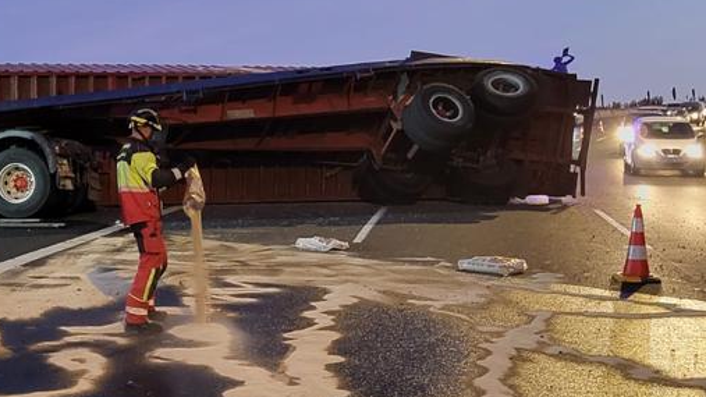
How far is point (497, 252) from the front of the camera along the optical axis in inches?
482

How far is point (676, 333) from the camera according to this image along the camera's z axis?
7.92m

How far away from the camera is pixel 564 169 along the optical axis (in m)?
17.1

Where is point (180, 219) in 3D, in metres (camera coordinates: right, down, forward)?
(-2.80, 0.34, 16.47)

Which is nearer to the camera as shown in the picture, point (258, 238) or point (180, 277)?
point (180, 277)

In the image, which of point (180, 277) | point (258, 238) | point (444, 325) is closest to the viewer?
point (444, 325)

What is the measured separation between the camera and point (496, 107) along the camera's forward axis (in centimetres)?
1592

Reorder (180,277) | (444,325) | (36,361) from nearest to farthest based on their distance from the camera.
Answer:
(36,361)
(444,325)
(180,277)

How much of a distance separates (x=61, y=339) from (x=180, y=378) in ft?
5.10

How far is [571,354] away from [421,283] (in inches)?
118

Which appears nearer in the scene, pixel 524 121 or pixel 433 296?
pixel 433 296

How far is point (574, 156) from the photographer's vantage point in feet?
58.2

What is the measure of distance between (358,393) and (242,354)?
1262 mm

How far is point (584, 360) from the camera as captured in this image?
703 cm

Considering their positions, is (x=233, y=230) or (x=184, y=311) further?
(x=233, y=230)

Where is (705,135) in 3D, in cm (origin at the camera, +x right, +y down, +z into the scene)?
(1209, -218, 3651)

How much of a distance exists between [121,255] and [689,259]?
654 centimetres

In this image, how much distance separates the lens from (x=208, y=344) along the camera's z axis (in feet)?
23.9

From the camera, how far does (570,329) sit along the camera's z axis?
800cm

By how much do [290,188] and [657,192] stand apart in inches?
312

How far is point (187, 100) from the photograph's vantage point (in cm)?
1634

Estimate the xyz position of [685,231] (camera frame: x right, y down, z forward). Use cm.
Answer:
(458, 46, 1465)

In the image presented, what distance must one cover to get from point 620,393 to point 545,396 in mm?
462
